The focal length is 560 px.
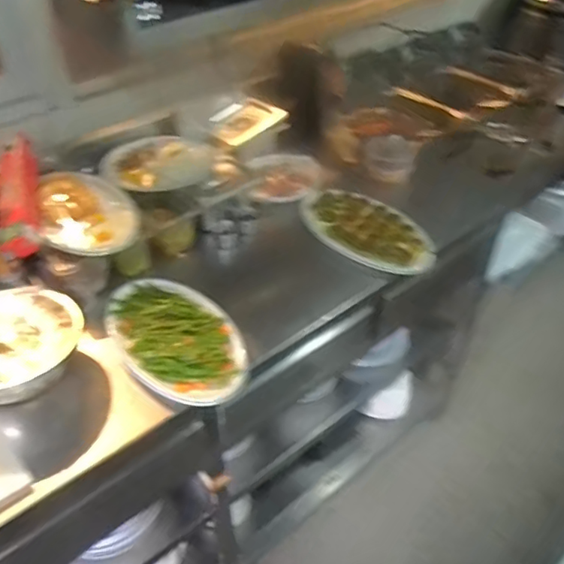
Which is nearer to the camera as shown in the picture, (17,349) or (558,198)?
(17,349)

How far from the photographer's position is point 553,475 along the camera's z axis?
5.813ft

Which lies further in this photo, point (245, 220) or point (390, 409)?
point (390, 409)

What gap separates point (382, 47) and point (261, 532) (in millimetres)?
1524

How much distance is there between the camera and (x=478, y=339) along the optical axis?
202.3 cm

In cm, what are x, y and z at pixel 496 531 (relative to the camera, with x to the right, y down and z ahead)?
(65.8, 77.0, 172.4)

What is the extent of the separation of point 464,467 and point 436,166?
3.288 feet

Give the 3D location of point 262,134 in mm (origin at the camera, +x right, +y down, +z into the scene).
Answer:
(-50, -364, 1414)

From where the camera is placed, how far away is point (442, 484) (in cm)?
179.6

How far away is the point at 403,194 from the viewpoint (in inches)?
55.38

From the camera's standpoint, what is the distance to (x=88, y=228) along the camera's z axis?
106.2cm

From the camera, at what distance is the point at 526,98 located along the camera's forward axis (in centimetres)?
190.3

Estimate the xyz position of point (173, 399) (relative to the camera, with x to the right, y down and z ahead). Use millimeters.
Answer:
(-175, 191, 891)

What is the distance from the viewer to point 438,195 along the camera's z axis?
1.394 metres

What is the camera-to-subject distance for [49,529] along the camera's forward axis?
82.3cm

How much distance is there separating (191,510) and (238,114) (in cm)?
95.6

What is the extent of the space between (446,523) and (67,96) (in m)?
1.622

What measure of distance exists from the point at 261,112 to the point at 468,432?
1222 mm

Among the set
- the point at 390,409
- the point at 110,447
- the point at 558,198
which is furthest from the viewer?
the point at 558,198

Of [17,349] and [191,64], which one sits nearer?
[17,349]

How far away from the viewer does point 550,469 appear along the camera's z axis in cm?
178.2

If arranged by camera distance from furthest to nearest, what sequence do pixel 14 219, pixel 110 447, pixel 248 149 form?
pixel 248 149
pixel 14 219
pixel 110 447

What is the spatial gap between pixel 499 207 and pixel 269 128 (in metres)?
0.583
